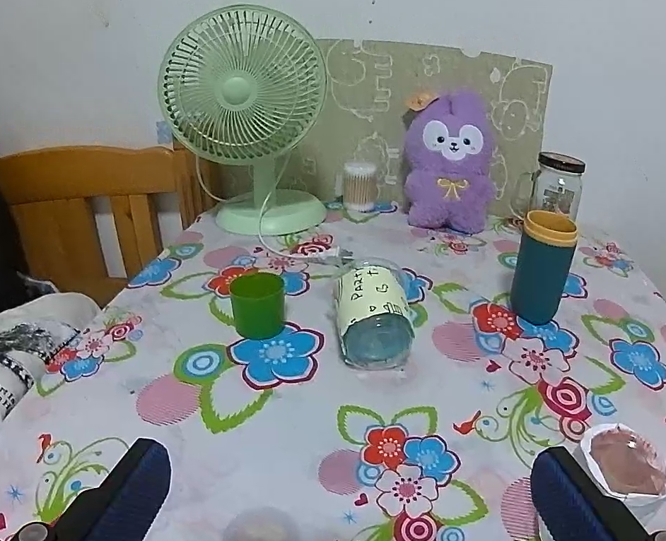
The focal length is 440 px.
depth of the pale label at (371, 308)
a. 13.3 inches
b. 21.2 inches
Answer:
a
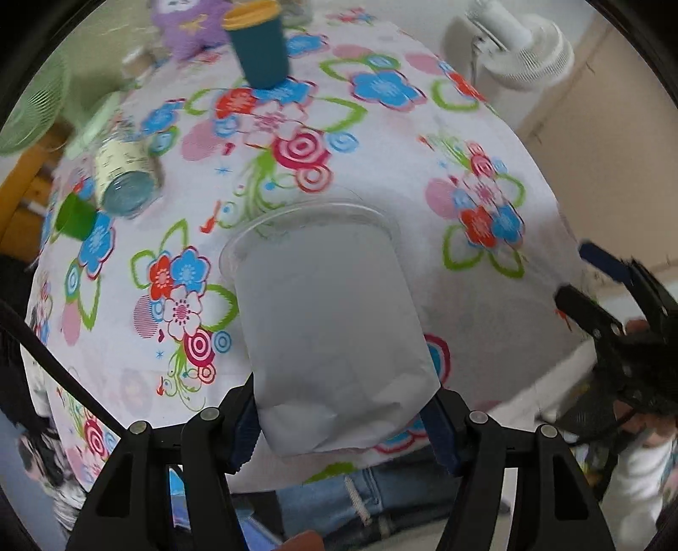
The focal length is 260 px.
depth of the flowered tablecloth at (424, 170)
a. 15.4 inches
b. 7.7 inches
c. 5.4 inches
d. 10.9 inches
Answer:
b
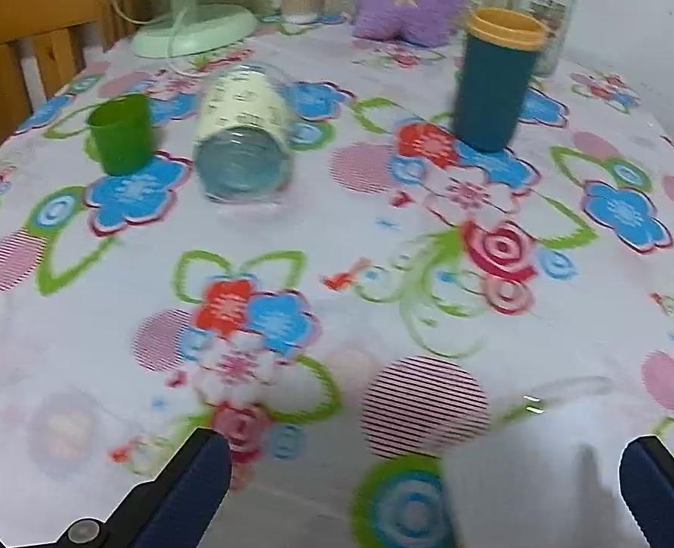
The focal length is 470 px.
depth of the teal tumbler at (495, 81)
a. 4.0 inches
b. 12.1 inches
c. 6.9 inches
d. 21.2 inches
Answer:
b
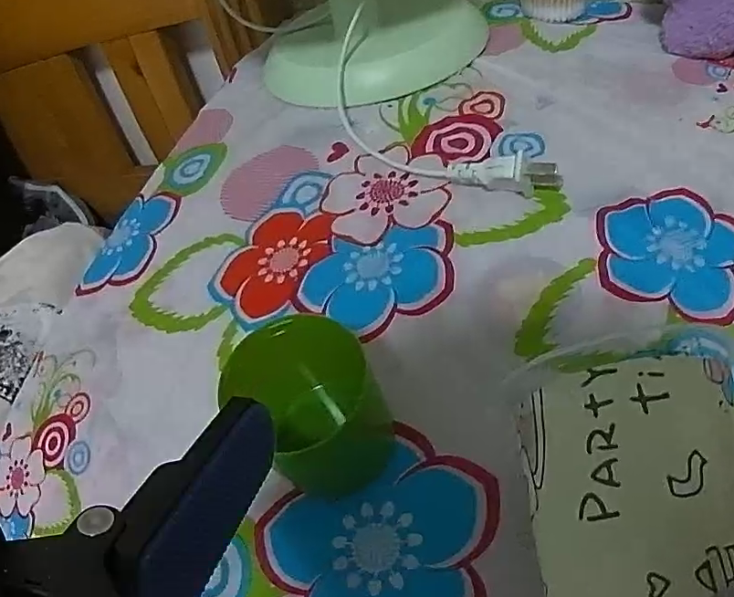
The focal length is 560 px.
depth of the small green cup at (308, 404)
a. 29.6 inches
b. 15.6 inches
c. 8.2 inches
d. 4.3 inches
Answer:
c
